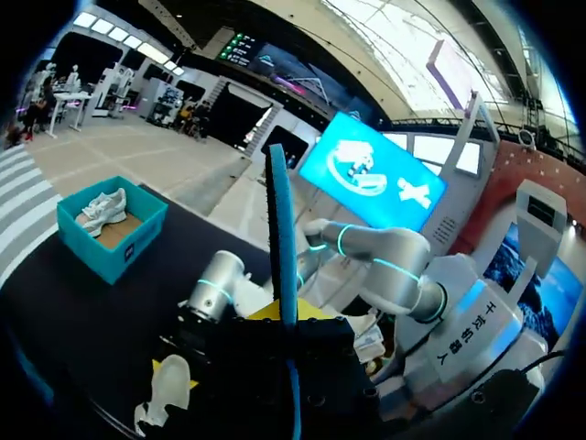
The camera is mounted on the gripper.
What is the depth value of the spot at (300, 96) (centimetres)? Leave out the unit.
564

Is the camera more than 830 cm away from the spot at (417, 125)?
no

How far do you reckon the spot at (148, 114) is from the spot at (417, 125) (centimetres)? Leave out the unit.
842

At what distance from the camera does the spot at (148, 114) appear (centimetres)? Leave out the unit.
440

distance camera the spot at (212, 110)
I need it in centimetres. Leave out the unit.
581

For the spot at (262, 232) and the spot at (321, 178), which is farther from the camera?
spot at (262, 232)

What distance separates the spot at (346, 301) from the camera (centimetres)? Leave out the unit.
197

